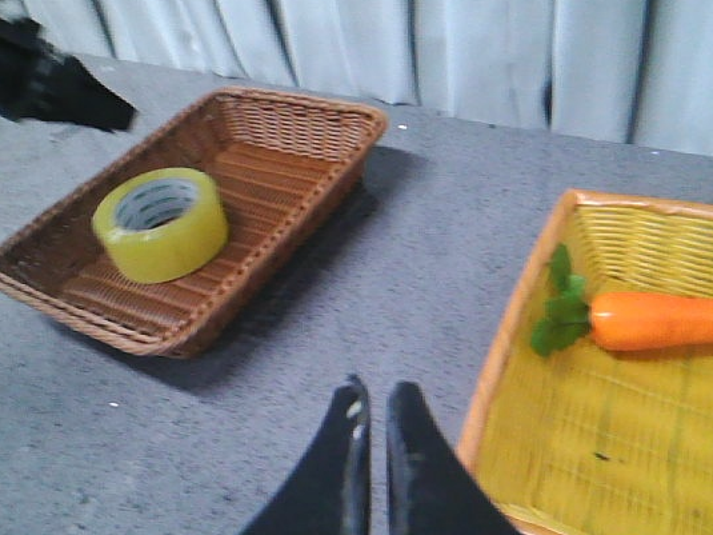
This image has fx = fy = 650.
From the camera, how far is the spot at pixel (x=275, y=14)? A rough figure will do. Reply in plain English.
The depth of the spot at pixel (x=275, y=14) is 80cm.
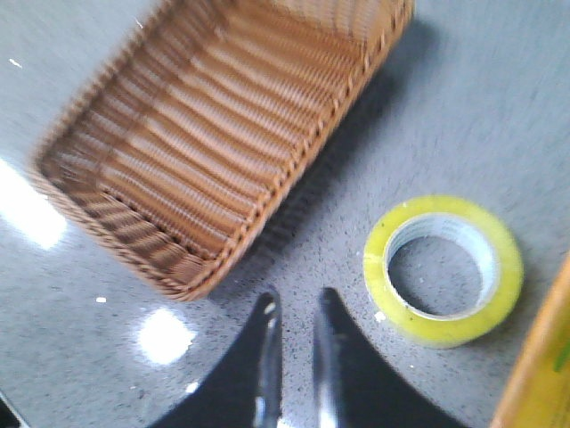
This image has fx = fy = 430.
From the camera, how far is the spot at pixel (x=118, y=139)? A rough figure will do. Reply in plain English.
The depth of the spot at pixel (x=118, y=139) is 47cm.
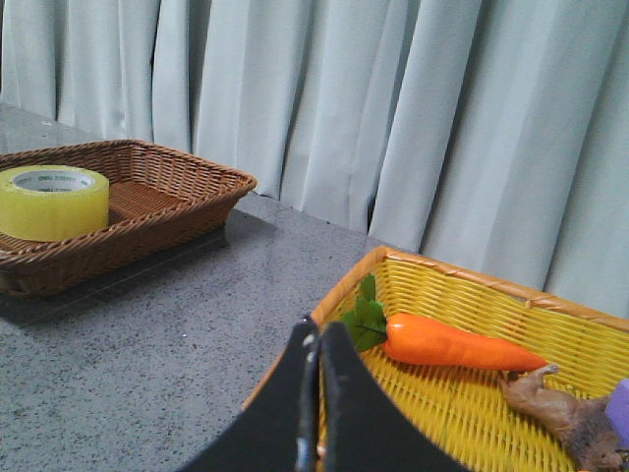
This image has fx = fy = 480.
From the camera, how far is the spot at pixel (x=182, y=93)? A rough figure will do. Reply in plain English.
The depth of the spot at pixel (x=182, y=93) is 79cm.
